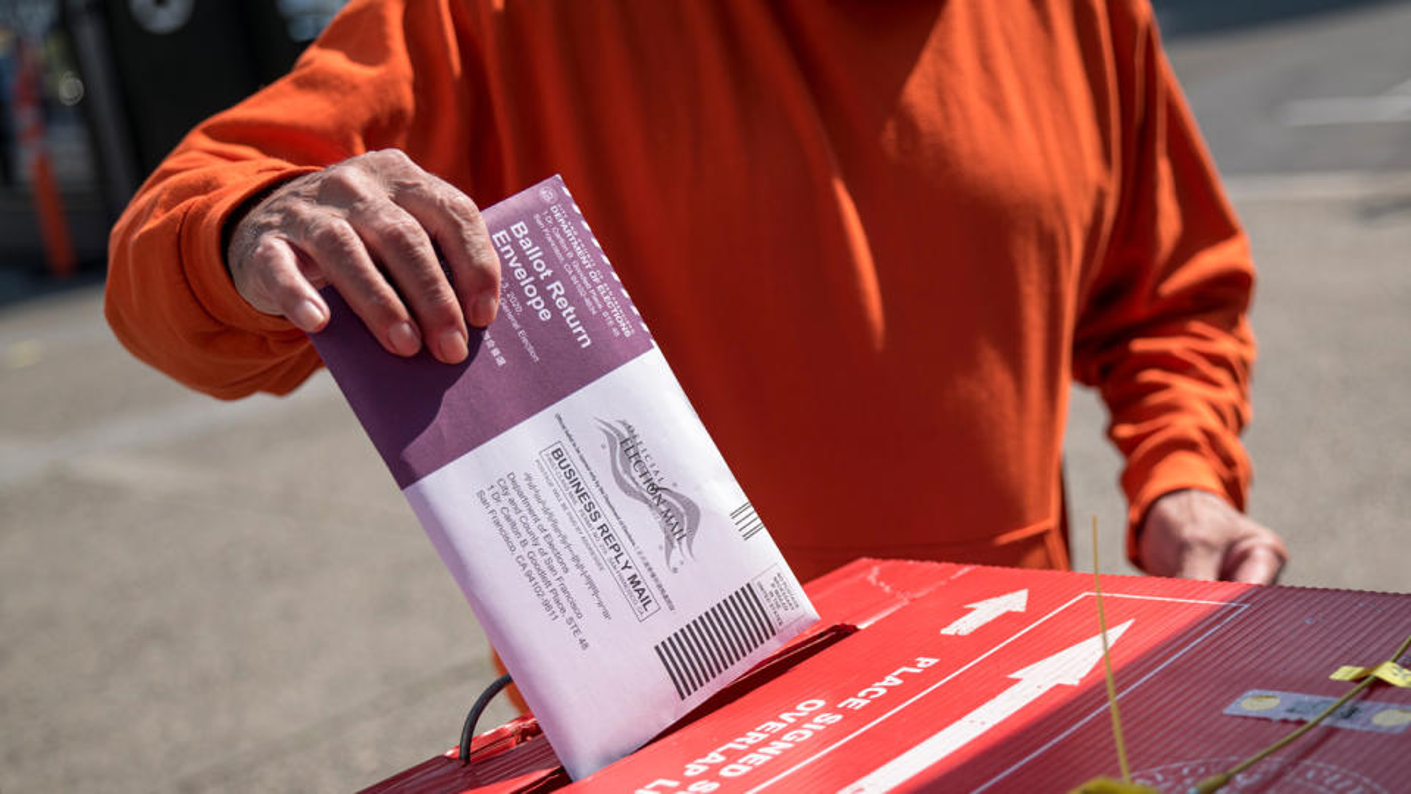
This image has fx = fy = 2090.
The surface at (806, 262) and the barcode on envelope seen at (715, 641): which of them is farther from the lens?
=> Between the barcode on envelope seen at (715, 641) and the surface at (806, 262), the one that lies farther from the camera is the surface at (806, 262).
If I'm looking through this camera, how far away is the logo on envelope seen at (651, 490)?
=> The camera is separated from the logo on envelope seen at (651, 490) by 0.942 m.
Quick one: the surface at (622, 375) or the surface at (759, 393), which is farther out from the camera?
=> Between the surface at (759, 393) and the surface at (622, 375), the more distant from the lens is the surface at (759, 393).
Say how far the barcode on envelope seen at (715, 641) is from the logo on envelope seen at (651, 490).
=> The real-world distance between the barcode on envelope seen at (715, 641) and the logo on envelope seen at (651, 490) is approximately 0.074 m.
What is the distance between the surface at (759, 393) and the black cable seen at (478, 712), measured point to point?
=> The distance of the surface at (759, 393) from the black cable seen at (478, 712) is about 0.380 m.
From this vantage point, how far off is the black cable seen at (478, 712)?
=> The picture puts the black cable seen at (478, 712) at a depth of 0.958 m.
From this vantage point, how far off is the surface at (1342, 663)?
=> The surface at (1342, 663) lies at roughly 0.873 m from the camera.
